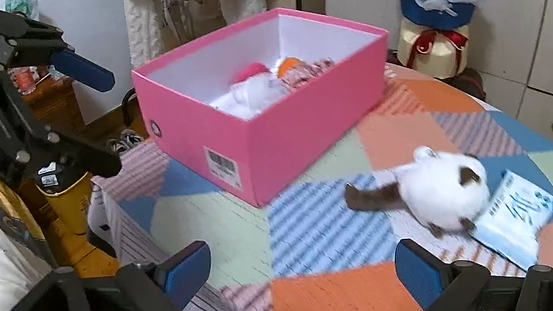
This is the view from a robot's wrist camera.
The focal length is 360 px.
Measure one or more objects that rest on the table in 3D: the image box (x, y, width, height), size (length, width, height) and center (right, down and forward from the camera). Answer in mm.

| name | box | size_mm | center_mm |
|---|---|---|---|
| white plush toy | [345, 146, 144, 92] | [134, 66, 69] | [140, 30, 330] |

